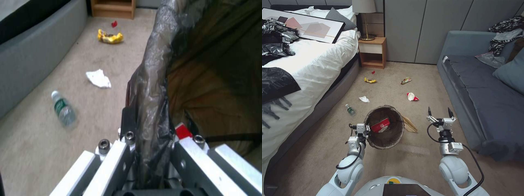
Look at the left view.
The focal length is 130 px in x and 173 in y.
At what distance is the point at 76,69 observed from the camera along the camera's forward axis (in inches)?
28.56

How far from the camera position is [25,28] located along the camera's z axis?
1.807ft

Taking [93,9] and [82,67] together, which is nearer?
[82,67]

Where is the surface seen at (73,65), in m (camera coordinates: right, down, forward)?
(-0.320, -0.147, 0.750)

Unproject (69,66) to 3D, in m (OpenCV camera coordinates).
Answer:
(-0.339, -0.141, 0.741)

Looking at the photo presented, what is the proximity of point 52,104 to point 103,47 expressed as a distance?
467 mm

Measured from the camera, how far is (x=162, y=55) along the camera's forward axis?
0.373ft

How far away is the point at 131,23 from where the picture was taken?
112.9cm

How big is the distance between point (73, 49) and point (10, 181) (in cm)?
63.2

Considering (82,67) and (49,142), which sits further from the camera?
(82,67)

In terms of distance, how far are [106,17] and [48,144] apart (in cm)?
104.5

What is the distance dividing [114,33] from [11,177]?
872 mm

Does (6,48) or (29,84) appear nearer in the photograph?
(6,48)

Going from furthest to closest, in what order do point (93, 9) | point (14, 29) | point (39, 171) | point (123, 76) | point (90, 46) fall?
1. point (93, 9)
2. point (90, 46)
3. point (123, 76)
4. point (14, 29)
5. point (39, 171)

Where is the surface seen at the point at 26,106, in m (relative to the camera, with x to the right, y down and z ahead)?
(-0.408, 0.019, 0.521)

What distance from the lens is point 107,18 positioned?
3.868ft

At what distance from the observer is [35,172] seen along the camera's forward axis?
1.286ft

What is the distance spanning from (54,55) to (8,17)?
0.775 feet

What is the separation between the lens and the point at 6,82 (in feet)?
1.562

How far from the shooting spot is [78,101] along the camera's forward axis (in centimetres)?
58.5

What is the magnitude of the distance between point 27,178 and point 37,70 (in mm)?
379

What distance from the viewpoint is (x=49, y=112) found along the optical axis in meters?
0.507

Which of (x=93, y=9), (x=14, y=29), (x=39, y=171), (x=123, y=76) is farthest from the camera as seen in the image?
(x=93, y=9)
